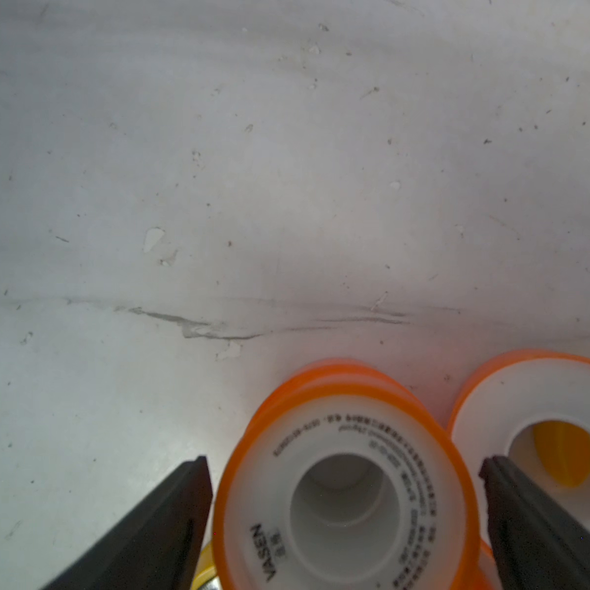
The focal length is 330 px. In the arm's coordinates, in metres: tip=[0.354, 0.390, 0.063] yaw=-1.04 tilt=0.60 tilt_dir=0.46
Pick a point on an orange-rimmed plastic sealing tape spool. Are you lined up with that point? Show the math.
Orange-rimmed plastic sealing tape spool: at (323, 447)
Spot straight below the gripper: (338, 432)
Offset right in the image ≈ -0.007 m
Offset up in the image ≈ 0.009 m (measured parallel to the ground, though from here the point appears below the landing spot)
Image right, in the arm's axes = (cos(yaw), sin(yaw)) = (cos(-1.04), sin(-1.04)) = (0.506, -0.862)
Image up, in the arm's axes = (-sin(yaw), cos(yaw)) = (0.862, 0.506)
Move = offset right * image right + offset up * image up = -0.007 * (0.506, -0.862) + 0.009 * (0.862, 0.506) = (0.004, 0.011) m
Goal = tip + move = (0.354, 0.390) + (0.004, 0.011) = (0.358, 0.401) m
Length of the move = sqrt(0.004^2 + 0.011^2) = 0.012 m
Lined up (within 0.02 m)? 0.012 < 0.02, so yes
